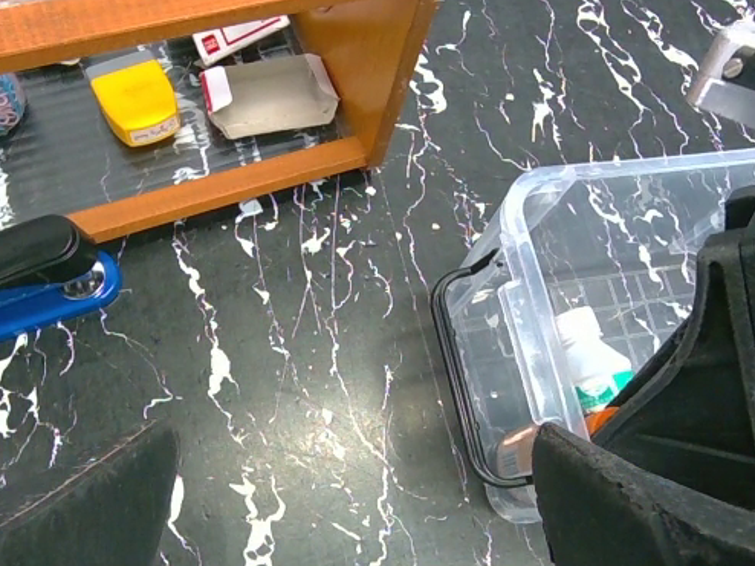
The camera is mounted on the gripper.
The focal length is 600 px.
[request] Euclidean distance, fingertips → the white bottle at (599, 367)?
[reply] Around 235 mm, I'd say.
